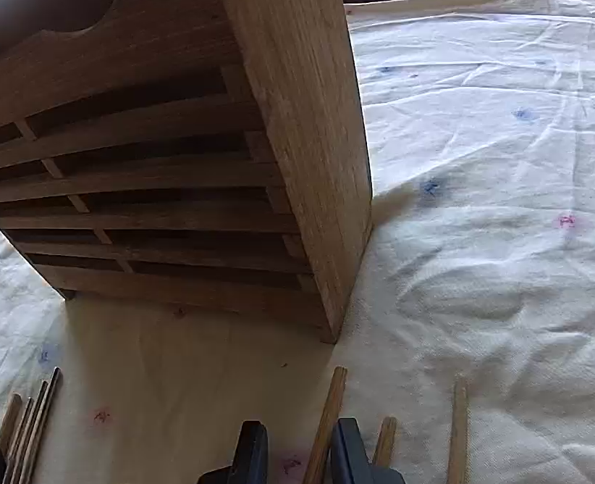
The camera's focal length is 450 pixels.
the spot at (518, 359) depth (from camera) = 12.1 centimeters.
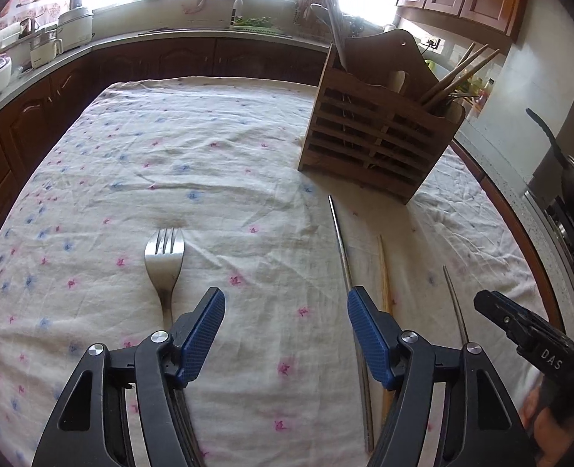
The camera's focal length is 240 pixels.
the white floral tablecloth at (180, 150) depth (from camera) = 23.0 centimeters.
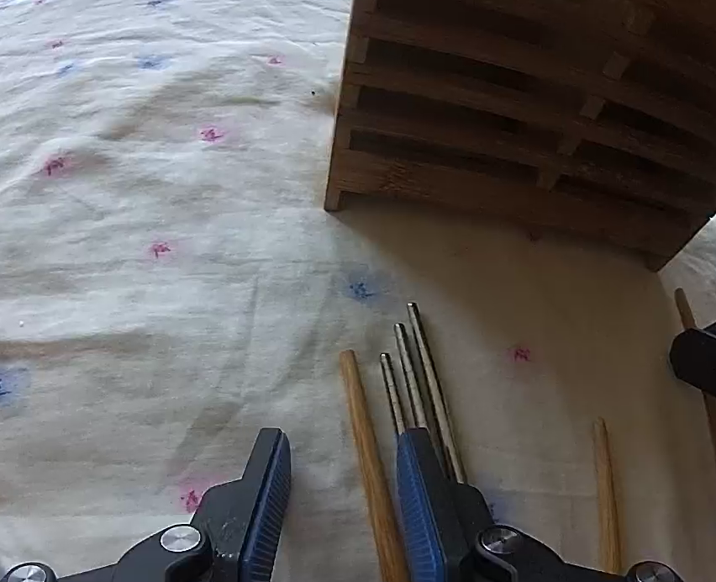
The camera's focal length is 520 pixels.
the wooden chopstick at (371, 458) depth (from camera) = 12.7 centimeters.
